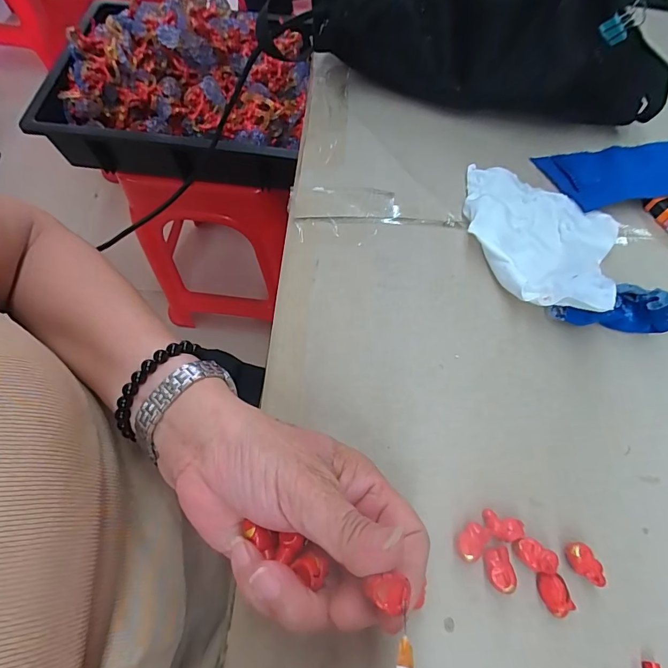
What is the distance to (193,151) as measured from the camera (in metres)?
0.577

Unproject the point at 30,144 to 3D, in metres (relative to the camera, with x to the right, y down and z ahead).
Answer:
(-1.135, -0.709, 1.532)

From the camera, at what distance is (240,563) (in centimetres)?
18.3

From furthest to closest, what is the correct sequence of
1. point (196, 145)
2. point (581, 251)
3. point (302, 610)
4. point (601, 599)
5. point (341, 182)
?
1. point (196, 145)
2. point (341, 182)
3. point (581, 251)
4. point (601, 599)
5. point (302, 610)

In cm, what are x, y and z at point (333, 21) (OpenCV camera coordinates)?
(-0.1, -26.2, 34.4)

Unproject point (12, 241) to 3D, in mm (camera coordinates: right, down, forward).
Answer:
(-201, -58, 257)

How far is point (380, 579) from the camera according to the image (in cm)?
16.1

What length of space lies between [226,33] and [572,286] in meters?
0.615

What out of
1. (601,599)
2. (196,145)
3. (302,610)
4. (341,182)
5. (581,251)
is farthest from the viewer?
(196,145)

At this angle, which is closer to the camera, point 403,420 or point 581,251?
point 403,420

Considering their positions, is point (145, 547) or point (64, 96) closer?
point (145, 547)

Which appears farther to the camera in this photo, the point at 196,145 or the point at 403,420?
the point at 196,145

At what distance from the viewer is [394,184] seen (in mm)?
324

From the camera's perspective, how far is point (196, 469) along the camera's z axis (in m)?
0.199

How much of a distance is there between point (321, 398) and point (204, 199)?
21.32 inches

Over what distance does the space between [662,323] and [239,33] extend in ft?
2.215

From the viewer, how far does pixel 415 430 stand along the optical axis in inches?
10.09

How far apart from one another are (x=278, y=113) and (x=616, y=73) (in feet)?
1.411

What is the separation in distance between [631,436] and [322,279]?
22.1 cm

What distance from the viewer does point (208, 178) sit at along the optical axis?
64.9 centimetres

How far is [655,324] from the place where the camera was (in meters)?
0.271

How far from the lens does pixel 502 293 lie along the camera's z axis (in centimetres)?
29.1

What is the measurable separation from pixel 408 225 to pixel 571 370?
0.495ft
